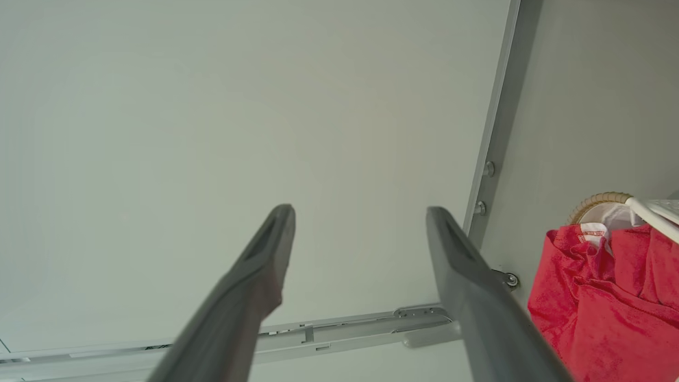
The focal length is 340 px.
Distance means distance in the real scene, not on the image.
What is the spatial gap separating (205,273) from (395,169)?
1.635 feet

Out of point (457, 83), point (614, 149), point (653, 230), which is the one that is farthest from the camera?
point (457, 83)

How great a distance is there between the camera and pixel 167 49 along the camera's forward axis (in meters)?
0.555

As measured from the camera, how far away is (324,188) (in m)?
0.725

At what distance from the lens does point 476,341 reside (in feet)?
0.233

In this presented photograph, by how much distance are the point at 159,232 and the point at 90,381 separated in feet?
1.258

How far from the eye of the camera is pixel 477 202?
2.838ft

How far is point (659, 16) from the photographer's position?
39.9cm

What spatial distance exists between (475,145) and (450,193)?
0.123m

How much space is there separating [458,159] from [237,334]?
0.722 m

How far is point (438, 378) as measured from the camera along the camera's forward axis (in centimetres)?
74.4

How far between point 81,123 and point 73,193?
5.84 inches

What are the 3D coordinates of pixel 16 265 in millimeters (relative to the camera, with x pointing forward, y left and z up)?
(706, 685, -157)

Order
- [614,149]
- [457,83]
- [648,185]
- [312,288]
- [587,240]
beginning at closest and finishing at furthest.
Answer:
[587,240], [648,185], [614,149], [457,83], [312,288]

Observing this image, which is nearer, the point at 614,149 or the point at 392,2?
the point at 614,149

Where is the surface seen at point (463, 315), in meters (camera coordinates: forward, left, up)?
(0.078, -0.029, -0.029)

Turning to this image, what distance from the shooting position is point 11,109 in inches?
22.04

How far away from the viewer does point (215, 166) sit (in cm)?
66.5

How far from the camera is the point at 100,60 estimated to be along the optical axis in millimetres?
547

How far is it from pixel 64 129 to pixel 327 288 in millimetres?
642

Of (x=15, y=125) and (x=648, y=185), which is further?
(x=15, y=125)

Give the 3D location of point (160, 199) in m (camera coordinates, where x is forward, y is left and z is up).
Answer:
(0.681, 0.358, -0.017)

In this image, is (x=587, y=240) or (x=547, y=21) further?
(x=547, y=21)
